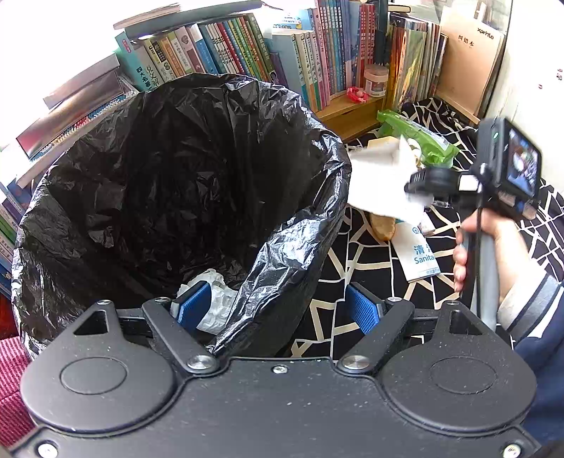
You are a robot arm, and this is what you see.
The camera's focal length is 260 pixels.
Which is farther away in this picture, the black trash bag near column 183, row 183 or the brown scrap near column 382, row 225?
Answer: brown scrap
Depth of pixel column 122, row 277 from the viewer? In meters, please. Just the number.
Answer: 0.278
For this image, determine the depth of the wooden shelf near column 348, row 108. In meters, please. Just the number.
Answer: 0.550
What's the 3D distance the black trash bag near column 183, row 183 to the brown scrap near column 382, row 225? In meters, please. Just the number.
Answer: 0.312
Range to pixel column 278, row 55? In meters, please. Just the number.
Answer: 0.430
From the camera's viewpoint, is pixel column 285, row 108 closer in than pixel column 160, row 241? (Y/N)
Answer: Y
